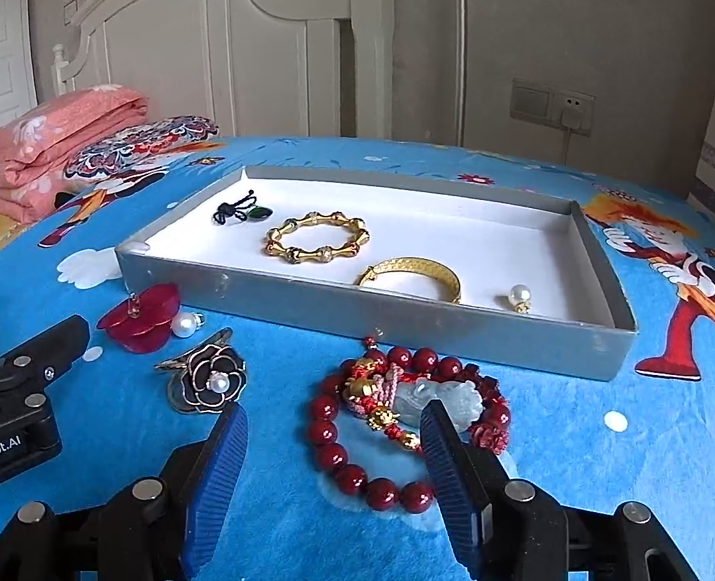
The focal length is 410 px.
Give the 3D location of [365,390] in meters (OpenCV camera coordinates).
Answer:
(0.003, 0.038, 0.152)

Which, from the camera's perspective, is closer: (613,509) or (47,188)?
(613,509)

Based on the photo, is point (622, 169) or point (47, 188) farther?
point (47, 188)

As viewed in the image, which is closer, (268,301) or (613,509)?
(613,509)

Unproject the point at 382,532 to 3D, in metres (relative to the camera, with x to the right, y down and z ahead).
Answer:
(0.009, 0.082, 0.122)

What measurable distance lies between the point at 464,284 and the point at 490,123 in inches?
27.70

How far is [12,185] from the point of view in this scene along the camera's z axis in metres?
0.80

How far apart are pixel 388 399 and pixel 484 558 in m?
0.09

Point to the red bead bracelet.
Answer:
(389,426)

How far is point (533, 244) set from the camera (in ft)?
0.96

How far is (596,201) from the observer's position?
40.0 centimetres

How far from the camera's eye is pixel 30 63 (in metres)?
1.40

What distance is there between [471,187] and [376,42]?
0.63 m

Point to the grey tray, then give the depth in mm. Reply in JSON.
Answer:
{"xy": [371, 309], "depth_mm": 191}

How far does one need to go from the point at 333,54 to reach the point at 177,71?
0.54 m

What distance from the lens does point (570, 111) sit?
2.325 feet

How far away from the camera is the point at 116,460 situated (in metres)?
0.14

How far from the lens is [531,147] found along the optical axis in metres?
0.79

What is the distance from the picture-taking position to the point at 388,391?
0.511 feet
